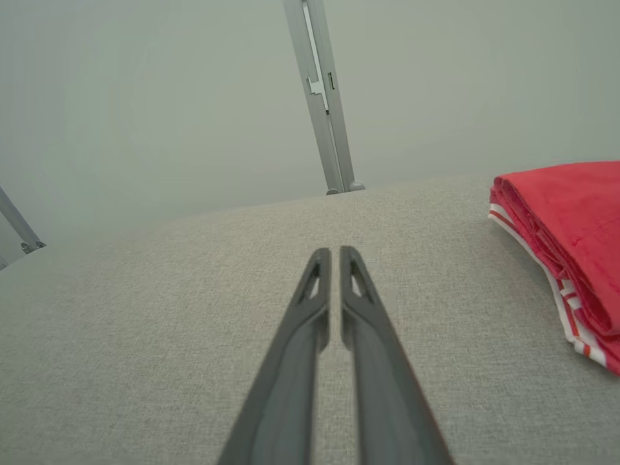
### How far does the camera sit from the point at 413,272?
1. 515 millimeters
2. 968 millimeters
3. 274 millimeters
3

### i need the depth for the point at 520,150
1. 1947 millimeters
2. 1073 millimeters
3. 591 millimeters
3

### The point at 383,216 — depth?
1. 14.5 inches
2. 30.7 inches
1

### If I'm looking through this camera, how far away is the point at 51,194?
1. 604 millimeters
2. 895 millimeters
2

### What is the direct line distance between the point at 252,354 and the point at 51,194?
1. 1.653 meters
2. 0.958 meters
2

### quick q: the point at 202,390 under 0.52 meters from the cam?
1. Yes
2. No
1

